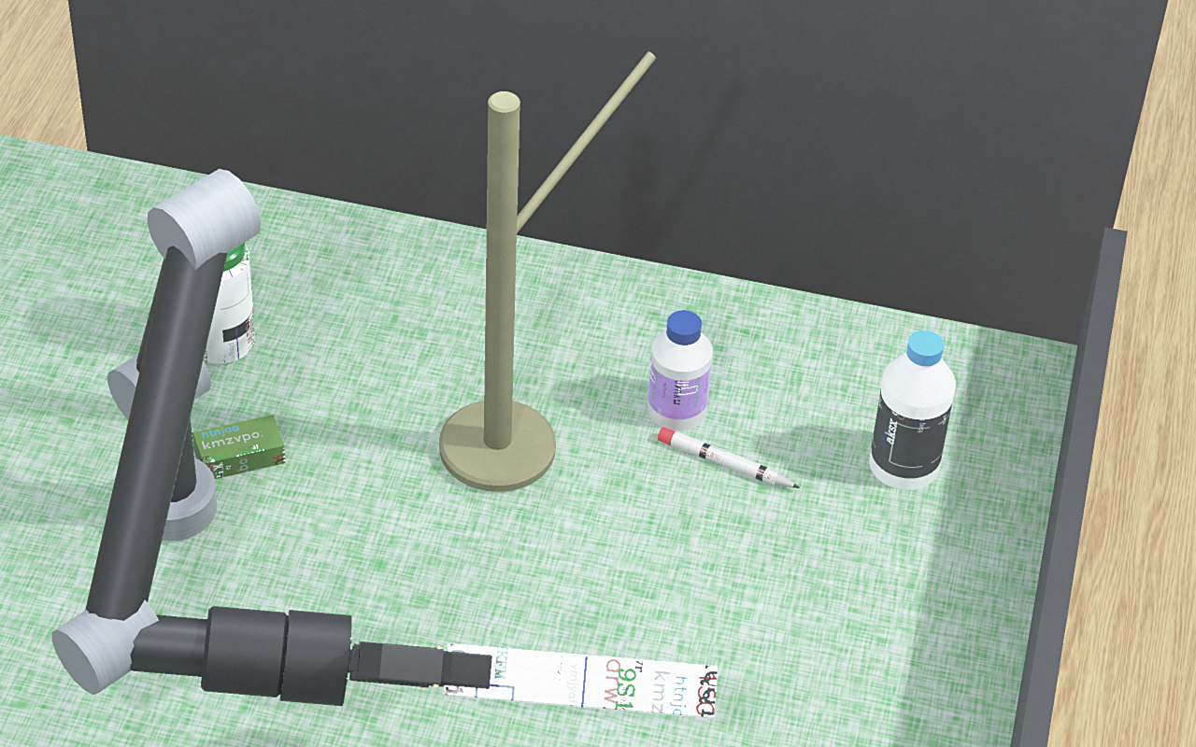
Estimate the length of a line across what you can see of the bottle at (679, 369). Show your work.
Actual size: about 5.2 cm
Opposite edges: (650, 367), (710, 373)
Size in the image = sqrt((710 - 650)^2 + (373 - 367)^2) = 60 px
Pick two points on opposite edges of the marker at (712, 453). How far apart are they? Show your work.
Actual size: about 13.3 cm
Opposite edges: (658, 432), (799, 487)
Size in the image = sqrt((799 - 658)^2 + (487 - 432)^2) = 151 px
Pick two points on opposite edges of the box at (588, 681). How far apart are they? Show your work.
Actual size: about 16.7 cm
Opposite edges: (491, 673), (715, 692)
Size in the image = sqrt((715 - 491)^2 + (692 - 673)^2) = 225 px
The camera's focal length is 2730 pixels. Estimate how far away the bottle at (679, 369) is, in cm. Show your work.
Depth = focal length * actual size / size in the image = 2730 * 5.2 / 60 = 236.6 cm
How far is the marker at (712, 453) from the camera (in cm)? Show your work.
Depth = focal length * actual size / size in the image = 2730 * 13.3 / 151 = 240.5 cm
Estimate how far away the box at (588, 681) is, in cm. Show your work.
Depth = focal length * actual size / size in the image = 2730 * 16.7 / 225 = 202.6 cm
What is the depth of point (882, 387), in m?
2.32
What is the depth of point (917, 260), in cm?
283.6
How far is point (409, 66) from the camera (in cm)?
281.4
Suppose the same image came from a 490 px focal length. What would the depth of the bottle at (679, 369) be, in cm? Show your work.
Depth = focal length * actual size / size in the image = 490 * 5.2 / 60 = 42.5 cm
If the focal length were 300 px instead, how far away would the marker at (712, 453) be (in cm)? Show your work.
Depth = focal length * actual size / size in the image = 300 * 13.3 / 151 = 26.4 cm
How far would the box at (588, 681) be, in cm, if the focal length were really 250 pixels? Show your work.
Depth = focal length * actual size / size in the image = 250 * 16.7 / 225 = 18.6 cm
